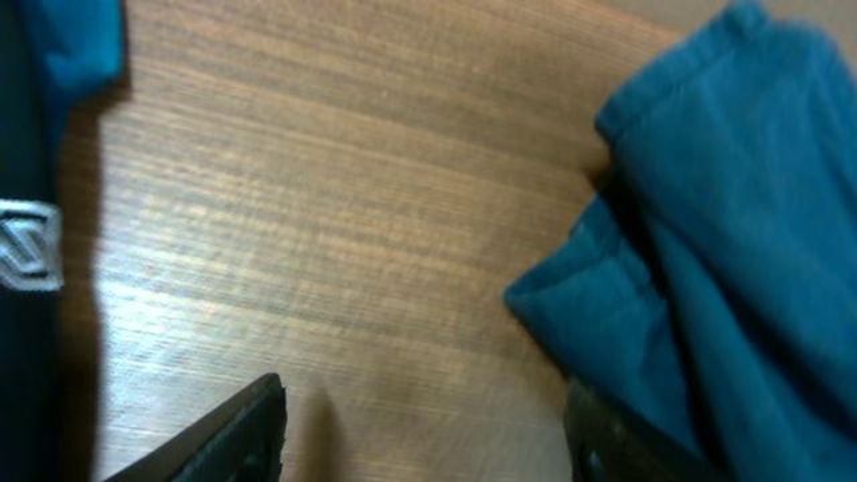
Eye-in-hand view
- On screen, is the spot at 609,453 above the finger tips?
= no
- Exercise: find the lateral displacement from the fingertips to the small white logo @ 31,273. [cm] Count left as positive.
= +9.1
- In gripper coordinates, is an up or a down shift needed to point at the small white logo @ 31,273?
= up
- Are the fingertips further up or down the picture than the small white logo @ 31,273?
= down
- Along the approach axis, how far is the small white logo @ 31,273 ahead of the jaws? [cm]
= 1.5
